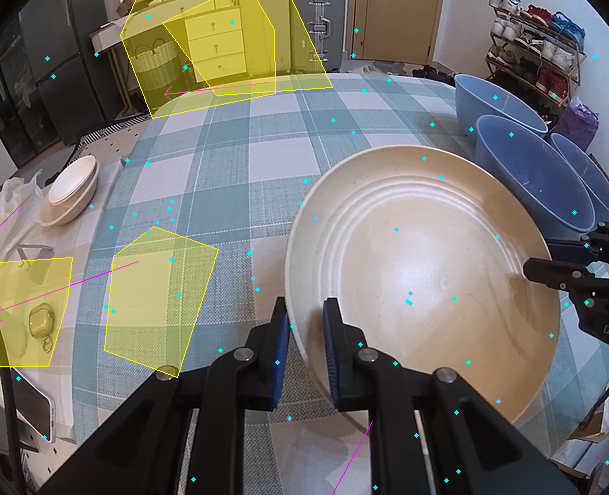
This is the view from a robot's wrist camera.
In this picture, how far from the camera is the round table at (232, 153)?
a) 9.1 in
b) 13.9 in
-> b
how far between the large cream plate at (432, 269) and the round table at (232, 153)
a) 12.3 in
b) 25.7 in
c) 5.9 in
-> a
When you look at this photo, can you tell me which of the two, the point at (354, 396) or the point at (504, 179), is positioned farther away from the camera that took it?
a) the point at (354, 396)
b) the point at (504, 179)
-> b
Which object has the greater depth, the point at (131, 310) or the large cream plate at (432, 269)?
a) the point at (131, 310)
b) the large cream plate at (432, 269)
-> a
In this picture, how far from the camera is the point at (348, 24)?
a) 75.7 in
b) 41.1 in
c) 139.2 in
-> a
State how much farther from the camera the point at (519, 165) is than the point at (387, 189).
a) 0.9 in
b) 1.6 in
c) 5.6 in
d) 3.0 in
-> d
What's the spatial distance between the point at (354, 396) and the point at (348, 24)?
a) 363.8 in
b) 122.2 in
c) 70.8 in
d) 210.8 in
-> b
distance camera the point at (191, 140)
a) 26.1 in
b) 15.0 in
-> b
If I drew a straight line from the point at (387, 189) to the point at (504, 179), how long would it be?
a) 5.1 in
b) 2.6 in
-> a
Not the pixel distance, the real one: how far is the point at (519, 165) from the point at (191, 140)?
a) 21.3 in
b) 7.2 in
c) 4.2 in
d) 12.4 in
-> a
